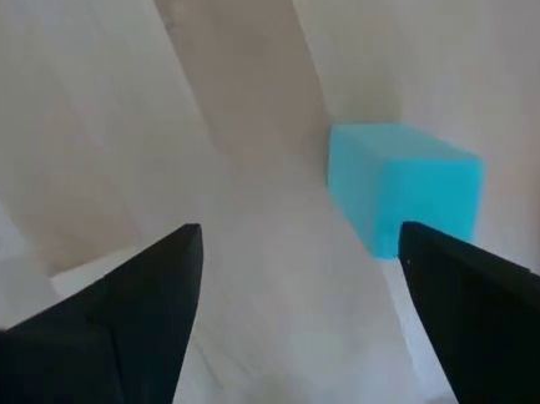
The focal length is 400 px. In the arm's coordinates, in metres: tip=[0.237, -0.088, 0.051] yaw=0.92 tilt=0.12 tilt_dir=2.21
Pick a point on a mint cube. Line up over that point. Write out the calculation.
Mint cube: pixel (405, 190)
Where the gripper would land: (286, 198)
Offset right in the picture ~ 0.028 m
Offset up in the picture ~ 0.015 m
Picture right, in the arm's axes = (cos(yaw), sin(yaw)) = (cos(0.92), sin(0.92)) = (0.606, 0.796)
Picture up, in the arm's axes = (-sin(yaw), cos(yaw)) = (-0.796, 0.606)
Move = offset right * picture right + offset up * picture up = 0.028 * (0.606, 0.796) + 0.015 * (-0.796, 0.606) = (0.005, 0.031) m
New position = tip + move = (0.237, -0.088) + (0.005, 0.031) = (0.242, -0.057) m
Length of the move = sqrt(0.005**2 + 0.031**2) = 0.031 m
Already lined up (within 0.02 m)? 0.031 >= 0.02, so no
